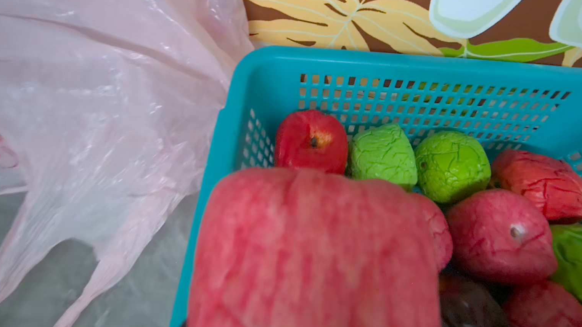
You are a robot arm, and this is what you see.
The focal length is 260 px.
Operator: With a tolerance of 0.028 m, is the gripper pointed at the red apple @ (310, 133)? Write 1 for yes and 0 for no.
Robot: 1
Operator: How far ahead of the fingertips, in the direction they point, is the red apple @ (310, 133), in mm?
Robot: 128
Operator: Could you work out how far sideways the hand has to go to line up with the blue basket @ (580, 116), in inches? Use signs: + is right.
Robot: +10.1
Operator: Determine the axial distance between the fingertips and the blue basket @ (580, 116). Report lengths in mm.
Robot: 163
